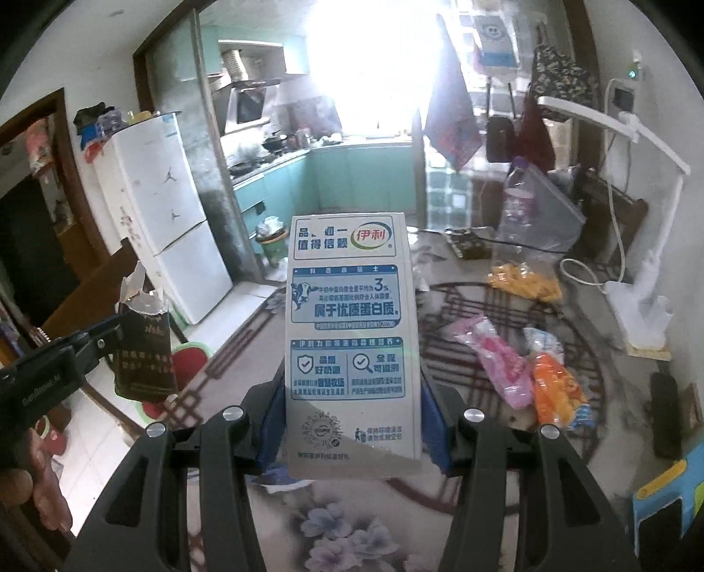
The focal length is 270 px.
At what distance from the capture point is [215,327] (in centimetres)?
170.5

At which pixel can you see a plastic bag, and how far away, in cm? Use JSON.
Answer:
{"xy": [536, 211], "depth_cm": 42.7}

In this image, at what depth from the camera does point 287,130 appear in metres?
2.946

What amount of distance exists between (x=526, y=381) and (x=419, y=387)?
290 mm

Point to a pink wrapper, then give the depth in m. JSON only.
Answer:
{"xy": [497, 360], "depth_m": 0.331}

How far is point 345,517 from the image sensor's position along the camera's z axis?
0.760 feet

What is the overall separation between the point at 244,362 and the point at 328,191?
109.60 inches

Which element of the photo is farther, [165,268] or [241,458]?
[165,268]

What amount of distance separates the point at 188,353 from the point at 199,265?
1332mm

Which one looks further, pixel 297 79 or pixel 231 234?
pixel 297 79

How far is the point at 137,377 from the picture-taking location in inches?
5.20

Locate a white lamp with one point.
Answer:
(637, 290)

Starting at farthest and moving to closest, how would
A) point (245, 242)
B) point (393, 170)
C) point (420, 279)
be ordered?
point (393, 170), point (245, 242), point (420, 279)

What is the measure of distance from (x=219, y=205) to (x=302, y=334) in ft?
6.617

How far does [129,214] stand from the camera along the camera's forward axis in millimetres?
1199

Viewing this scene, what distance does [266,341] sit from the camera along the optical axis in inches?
18.66

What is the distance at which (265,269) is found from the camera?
2091 millimetres

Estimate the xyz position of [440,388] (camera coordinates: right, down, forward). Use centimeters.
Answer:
(3.3, 3.4, 9.4)

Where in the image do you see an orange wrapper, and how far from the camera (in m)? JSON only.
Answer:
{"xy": [554, 391], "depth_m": 0.248}

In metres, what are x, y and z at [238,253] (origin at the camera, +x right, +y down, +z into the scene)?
(-0.901, -0.341, 1.971)

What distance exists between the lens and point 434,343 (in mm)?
419
